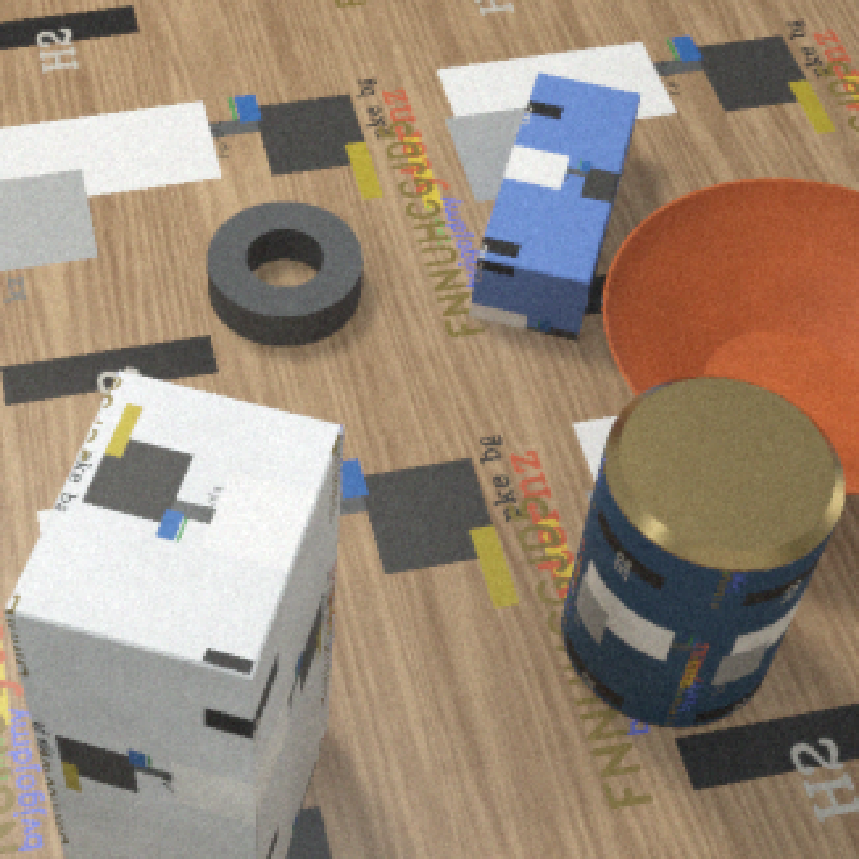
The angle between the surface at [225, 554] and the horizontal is 0°.
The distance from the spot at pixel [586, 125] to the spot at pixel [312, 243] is 0.13 m.
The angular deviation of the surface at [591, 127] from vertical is 90°.
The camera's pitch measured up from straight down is 37°.
